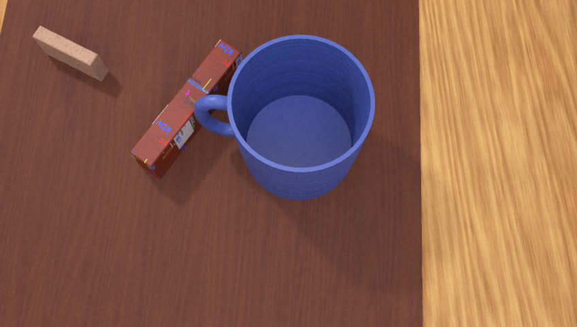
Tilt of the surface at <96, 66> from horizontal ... 90°
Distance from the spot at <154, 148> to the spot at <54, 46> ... 12.1 cm
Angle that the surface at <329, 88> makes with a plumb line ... 3°
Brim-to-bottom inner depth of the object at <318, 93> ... 8.7 cm
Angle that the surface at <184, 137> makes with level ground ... 90°
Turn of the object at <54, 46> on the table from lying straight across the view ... 28°
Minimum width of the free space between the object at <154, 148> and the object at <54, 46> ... 7.2 cm
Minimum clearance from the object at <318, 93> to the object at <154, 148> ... 0.8 cm
